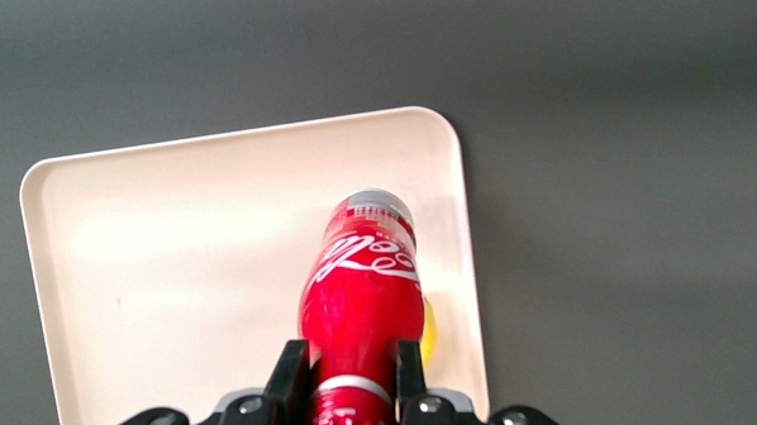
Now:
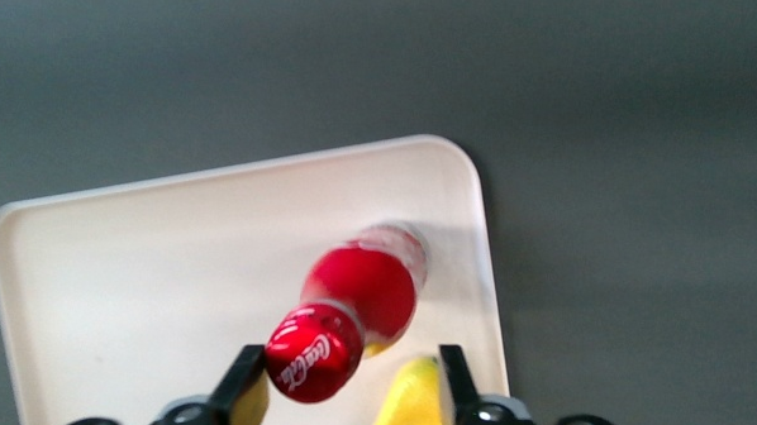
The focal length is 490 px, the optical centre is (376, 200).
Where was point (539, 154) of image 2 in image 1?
[513, 127]
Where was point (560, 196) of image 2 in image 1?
[529, 163]
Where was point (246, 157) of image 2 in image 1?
[257, 123]
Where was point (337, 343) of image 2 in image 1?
moved
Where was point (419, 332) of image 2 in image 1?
hidden
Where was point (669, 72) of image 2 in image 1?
[623, 59]
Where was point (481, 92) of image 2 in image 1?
[465, 72]
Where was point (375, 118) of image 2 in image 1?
[372, 91]
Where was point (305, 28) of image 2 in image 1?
[313, 10]
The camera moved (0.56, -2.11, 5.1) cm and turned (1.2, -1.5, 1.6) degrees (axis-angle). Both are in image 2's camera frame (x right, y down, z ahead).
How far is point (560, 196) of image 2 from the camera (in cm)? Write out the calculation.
Same point in image 1: (529, 163)
Lens distortion: small
Corrected for the turn = (529, 163) rotated by (-1.2, 1.5, -1.6) degrees = (542, 169)
Shift in y = 169 - 196 = -27 px
Pixels from centre = 169 - 200 = -31 px
Depth = (focal length * move down - pixels from centre * move ahead) / shift = (490 * (-2.11) - (-31) * 5.1) / (-27) = (-1033.9 - (-158.1)) / (-27) = -875.8 / (-27) = 32.4 cm
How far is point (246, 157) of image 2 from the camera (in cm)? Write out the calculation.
Same point in image 1: (257, 123)
Lens distortion: small
Corrected for the turn = (257, 123) rotated by (-1.2, 1.5, -1.6) degrees = (269, 137)
Shift in x = 269 - 246 = 23 px
Pixels from centre = 269 - 376 = -107 px
Depth = (focal length * move right - pixels from centre * move ahead) / shift = (490 * 0.56 - (-107) * 5.1) / 23 = (274.4 - (-545.7)) / 23 = 820.1 / 23 = 35.7 cm
